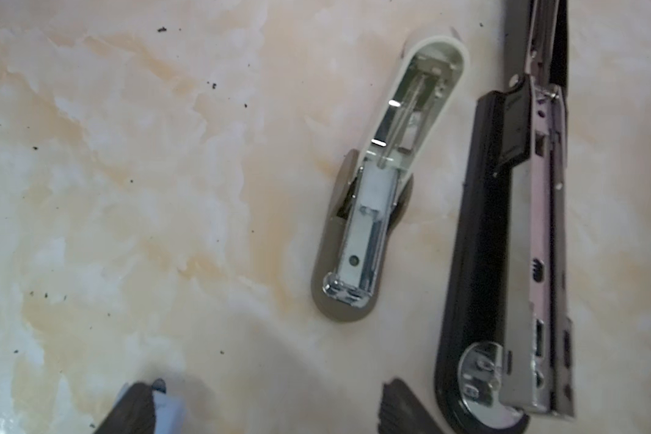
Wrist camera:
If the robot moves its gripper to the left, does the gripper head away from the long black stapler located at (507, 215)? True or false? true
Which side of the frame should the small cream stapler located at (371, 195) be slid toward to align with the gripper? left
